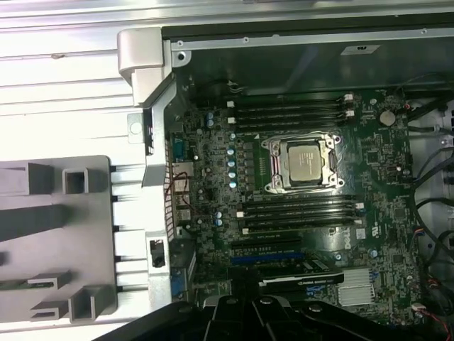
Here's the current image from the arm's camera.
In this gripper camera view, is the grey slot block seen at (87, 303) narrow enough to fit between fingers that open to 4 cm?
No

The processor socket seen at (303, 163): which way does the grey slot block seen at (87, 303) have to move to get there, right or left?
right

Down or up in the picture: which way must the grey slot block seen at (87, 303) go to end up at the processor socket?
up

